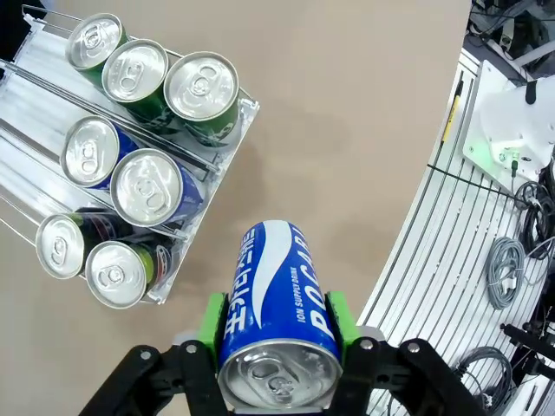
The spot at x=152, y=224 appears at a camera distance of 19.4cm.
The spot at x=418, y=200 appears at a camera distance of 50.9cm.
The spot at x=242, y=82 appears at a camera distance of 33.9cm.
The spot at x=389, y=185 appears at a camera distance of 36.2cm.
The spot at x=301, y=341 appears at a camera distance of 10.0cm.
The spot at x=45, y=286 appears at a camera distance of 31.4cm.
